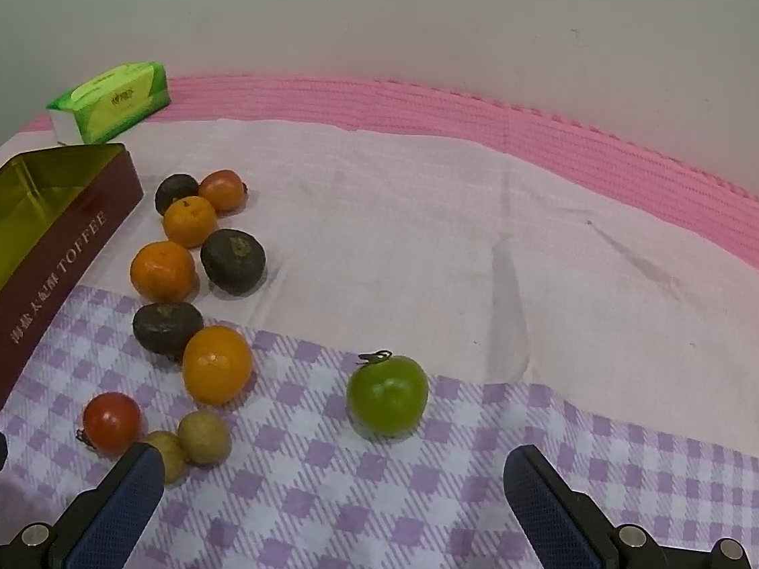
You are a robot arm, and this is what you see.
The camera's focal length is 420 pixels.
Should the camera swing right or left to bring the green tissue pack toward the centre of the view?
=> Left.
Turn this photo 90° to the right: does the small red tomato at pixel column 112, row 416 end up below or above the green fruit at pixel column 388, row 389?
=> Above.
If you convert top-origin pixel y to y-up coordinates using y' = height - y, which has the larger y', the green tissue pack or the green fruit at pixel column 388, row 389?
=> The green tissue pack.
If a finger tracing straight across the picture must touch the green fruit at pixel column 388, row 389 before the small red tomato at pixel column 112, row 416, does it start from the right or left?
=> Right.
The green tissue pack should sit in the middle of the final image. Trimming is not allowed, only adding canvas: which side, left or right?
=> Left.
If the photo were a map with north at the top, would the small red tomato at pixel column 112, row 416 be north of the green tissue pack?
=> No.
